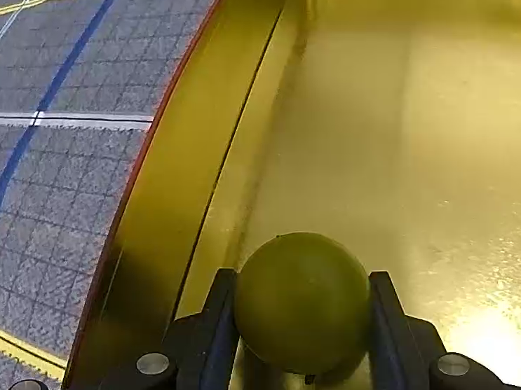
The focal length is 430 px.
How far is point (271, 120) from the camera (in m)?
0.168
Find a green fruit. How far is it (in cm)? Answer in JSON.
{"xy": [300, 310], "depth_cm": 9.7}
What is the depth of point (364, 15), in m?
0.193
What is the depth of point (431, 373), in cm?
7.4
